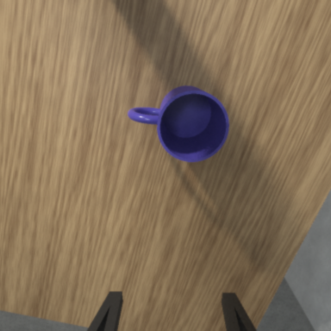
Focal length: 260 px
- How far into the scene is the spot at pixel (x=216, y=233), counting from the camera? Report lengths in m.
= 0.435
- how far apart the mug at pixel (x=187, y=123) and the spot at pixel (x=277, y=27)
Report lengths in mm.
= 165
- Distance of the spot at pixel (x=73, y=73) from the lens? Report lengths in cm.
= 35.3
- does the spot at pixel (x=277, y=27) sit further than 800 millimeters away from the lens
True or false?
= false
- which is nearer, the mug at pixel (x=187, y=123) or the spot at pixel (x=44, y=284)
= mug at pixel (x=187, y=123)
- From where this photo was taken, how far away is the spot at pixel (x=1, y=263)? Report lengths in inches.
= 18.0
